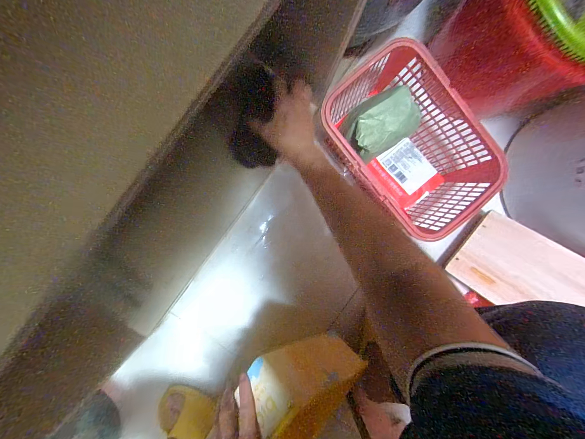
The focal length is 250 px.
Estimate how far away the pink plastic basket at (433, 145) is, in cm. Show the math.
Edges: (355, 69), (472, 216)
Real span ~ 36.6 cm
Apparent span = sqrt((472 - 355)**2 + (216 - 69)**2) = 188 px
Distance from the camera = focal length * real span / apparent span = 250 * 36.6 / 188 = 48.7 cm
